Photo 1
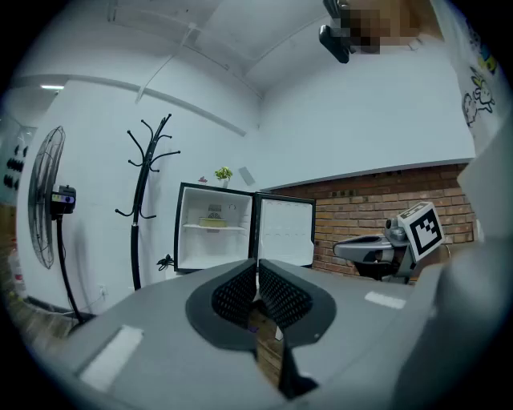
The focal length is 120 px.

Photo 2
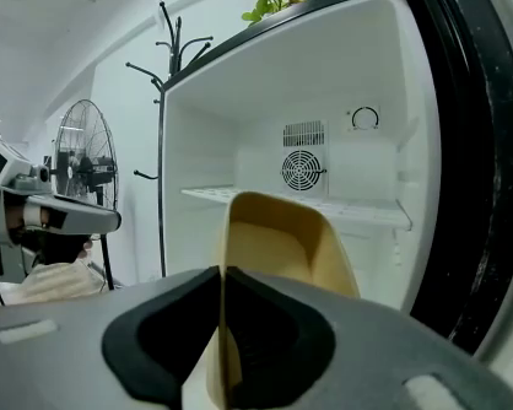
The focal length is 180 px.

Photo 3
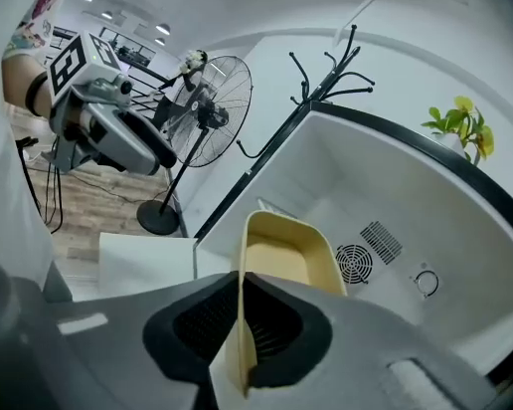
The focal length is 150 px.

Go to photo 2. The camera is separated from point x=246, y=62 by 205 mm.
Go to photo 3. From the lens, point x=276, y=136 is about 587 mm away.
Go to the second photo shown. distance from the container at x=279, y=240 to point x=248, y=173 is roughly 295 mm
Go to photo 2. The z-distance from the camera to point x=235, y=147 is 451 mm.
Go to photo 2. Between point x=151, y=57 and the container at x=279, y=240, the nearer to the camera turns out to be the container at x=279, y=240.
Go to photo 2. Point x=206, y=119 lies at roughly 370 mm from the camera.
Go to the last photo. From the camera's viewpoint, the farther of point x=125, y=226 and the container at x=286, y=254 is point x=125, y=226.
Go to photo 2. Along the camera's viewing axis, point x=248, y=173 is 449 mm out.
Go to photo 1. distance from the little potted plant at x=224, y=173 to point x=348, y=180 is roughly 898 mm
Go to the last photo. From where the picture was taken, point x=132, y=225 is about 1031 mm away.
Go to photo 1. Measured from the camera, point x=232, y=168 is 1235 mm away.
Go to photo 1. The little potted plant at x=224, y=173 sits 727 mm from the camera.
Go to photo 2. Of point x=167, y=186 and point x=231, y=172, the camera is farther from point x=231, y=172.
